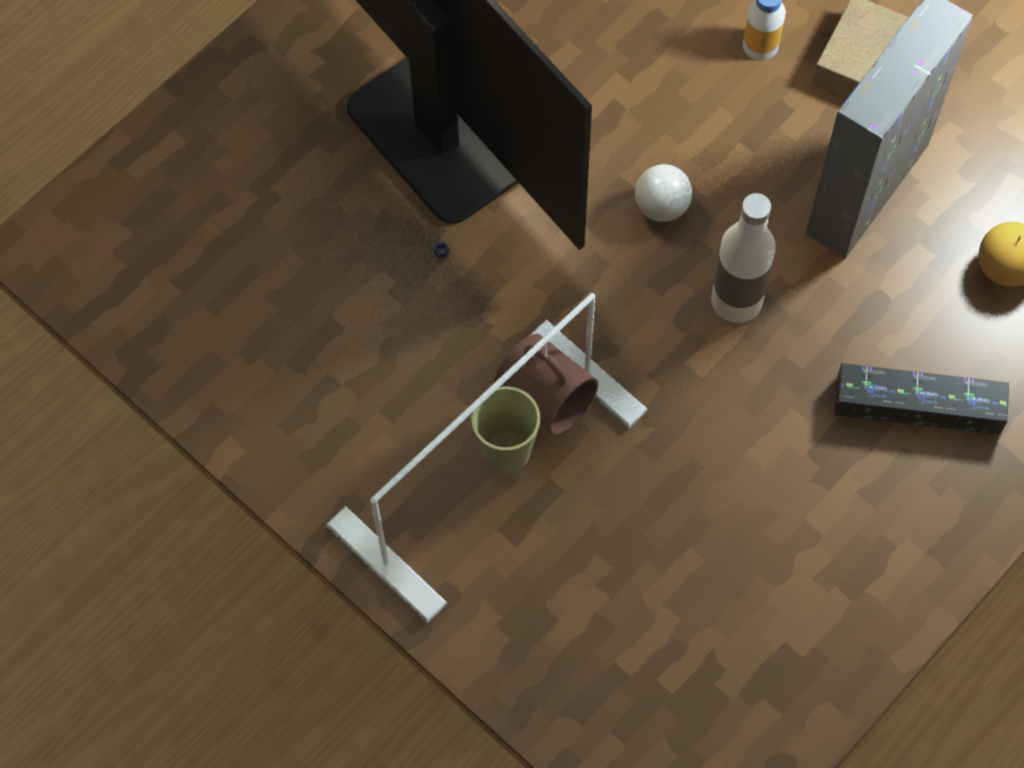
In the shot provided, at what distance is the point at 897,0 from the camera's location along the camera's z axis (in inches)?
102.97

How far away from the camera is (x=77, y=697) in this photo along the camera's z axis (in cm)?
320.0

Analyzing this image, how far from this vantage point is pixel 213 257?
97.69 inches

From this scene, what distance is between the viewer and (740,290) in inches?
93.09

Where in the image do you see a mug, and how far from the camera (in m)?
(551,384), 2.270 m

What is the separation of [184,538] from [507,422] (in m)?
1.177

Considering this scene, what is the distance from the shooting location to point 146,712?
3.190 meters

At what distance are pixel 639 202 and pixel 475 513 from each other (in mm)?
418

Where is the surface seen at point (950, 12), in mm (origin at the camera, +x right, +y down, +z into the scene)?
(474, -401, 2277)

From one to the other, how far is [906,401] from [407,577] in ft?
1.937

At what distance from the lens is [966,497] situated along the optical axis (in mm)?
2356

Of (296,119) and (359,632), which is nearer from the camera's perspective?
(296,119)

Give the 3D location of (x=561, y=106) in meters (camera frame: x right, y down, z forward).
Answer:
(0.051, -0.285, 2.165)

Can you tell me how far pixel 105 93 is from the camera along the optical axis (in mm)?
3620

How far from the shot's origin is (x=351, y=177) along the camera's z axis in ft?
8.276

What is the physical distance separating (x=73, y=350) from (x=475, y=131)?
53.0 cm

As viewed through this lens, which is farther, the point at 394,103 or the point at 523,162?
the point at 394,103

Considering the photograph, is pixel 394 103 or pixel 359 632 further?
pixel 359 632
